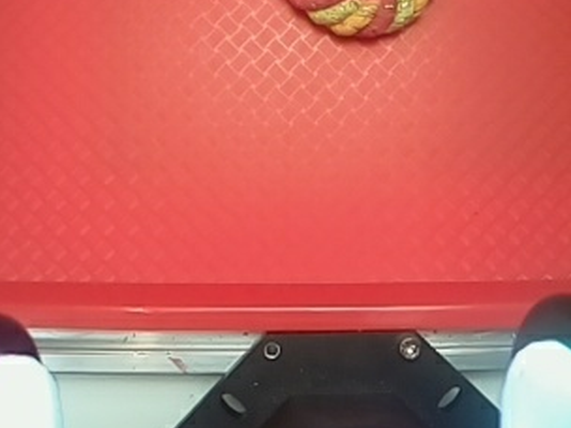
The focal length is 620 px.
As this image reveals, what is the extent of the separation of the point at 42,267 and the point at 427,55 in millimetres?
189

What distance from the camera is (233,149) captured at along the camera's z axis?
265mm

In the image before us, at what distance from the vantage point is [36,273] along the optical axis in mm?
263

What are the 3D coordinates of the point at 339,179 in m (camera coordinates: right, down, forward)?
(0.023, -0.015, 0.266)

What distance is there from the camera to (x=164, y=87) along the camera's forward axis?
0.26 meters

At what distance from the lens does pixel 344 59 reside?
265mm

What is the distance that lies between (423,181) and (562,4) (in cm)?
10.1

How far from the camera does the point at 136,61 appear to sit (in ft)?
0.86

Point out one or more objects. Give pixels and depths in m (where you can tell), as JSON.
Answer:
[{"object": "striped braided rope", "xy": [352, 17]}, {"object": "red tray", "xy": [154, 143], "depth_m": 0.263}]

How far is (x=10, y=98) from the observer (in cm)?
26.0

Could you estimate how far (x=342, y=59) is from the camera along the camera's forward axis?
26.5 centimetres

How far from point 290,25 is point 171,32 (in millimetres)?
52

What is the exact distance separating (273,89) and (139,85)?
58 mm

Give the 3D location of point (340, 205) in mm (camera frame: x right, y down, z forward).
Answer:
(24, -3, 267)

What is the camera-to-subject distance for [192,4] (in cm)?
26.2
